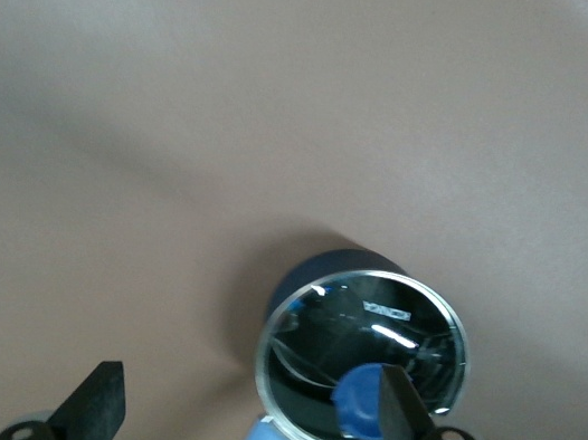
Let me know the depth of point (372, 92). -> 39.1 cm.
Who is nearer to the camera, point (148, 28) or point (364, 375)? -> Point (364, 375).
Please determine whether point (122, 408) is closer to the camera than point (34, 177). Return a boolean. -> True
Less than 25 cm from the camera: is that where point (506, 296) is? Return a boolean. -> False
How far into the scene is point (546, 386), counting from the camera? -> 45.8 cm.
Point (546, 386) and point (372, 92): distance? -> 35.6 cm.
